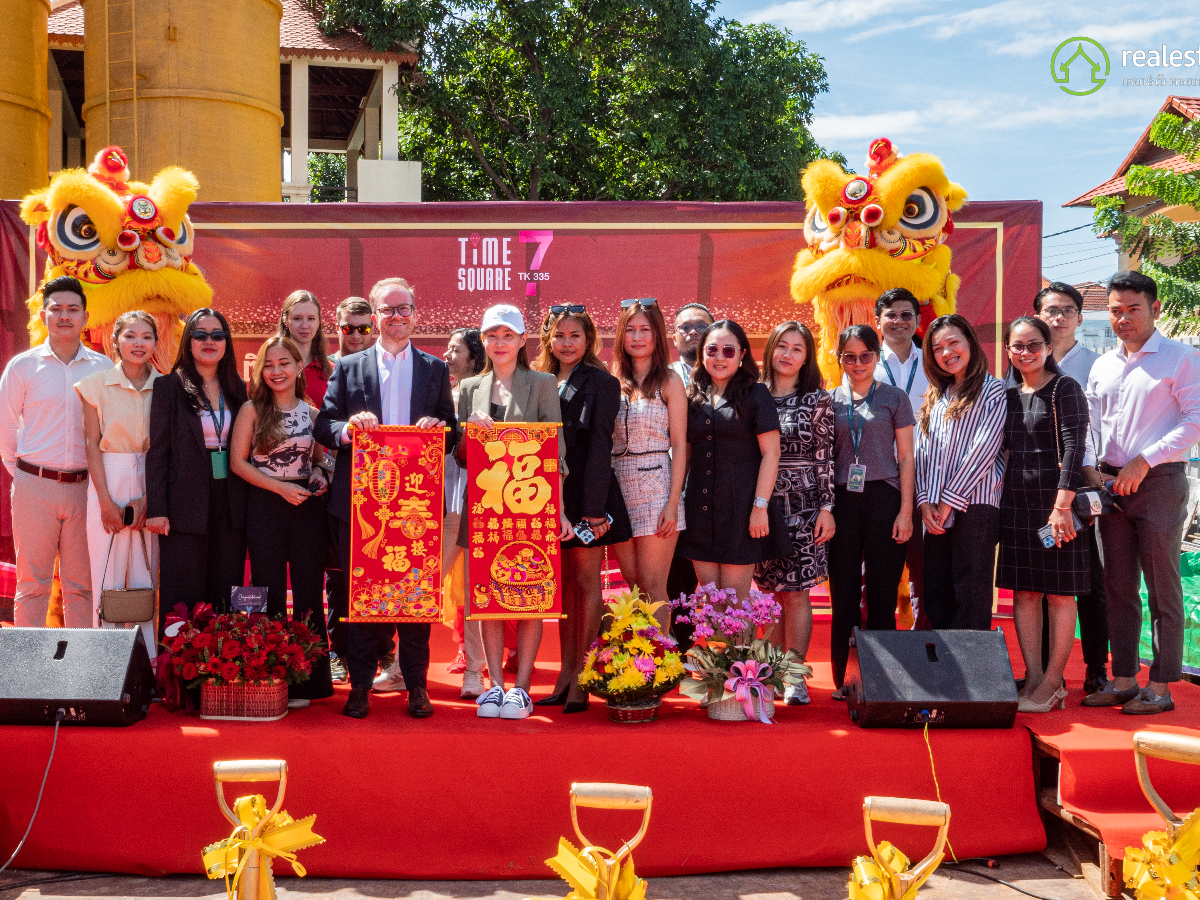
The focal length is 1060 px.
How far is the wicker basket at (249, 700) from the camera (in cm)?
354.9
